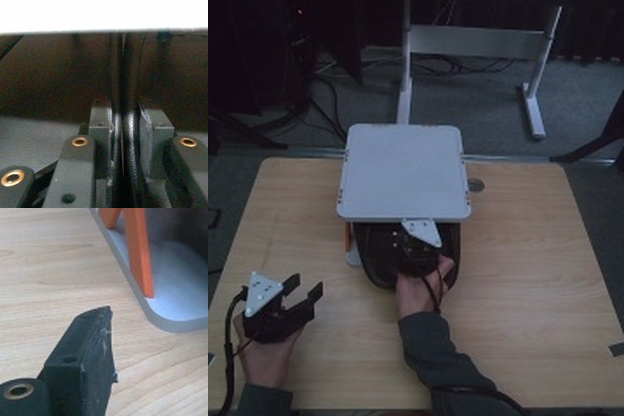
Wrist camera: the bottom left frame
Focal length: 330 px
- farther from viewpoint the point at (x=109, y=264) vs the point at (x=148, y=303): the point at (x=109, y=264)
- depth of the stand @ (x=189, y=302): 250 millimetres
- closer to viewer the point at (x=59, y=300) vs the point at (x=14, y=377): the point at (x=14, y=377)
